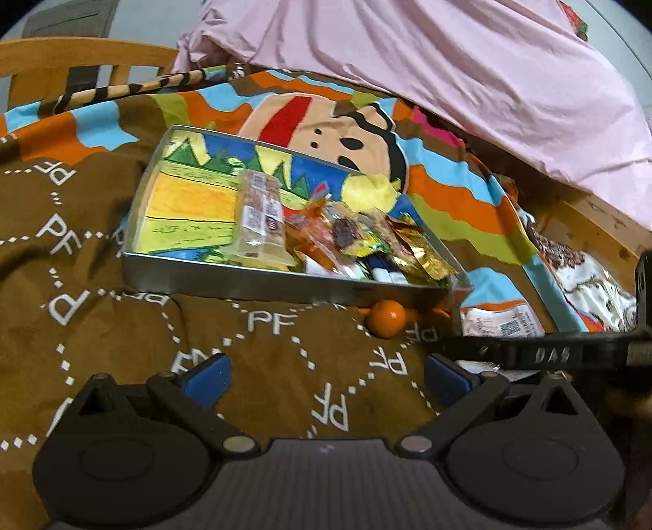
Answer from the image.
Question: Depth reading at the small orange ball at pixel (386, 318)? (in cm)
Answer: Roughly 24.5cm

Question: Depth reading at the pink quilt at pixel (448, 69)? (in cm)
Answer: Roughly 57.7cm

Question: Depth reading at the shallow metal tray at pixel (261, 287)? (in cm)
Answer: Roughly 21.1cm

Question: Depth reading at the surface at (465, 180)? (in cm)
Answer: Roughly 54.6cm

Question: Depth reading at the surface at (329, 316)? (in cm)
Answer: Roughly 22.4cm

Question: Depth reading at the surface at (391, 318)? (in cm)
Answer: Roughly 24.5cm

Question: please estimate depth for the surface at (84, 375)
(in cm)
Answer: Roughly 11.0cm

